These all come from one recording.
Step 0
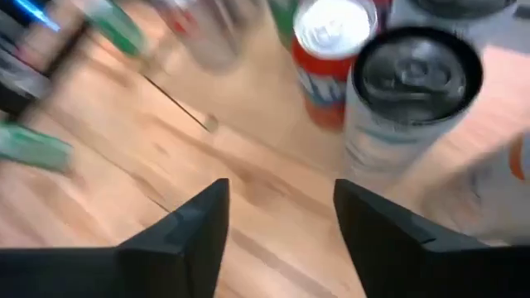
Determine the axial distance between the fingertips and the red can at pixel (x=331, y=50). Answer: 73 mm
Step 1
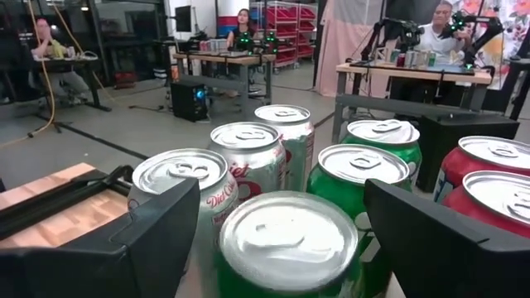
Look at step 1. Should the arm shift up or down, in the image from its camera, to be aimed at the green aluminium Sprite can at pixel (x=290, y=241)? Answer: down
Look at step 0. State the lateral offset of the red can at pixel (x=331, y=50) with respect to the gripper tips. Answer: right by 30 mm
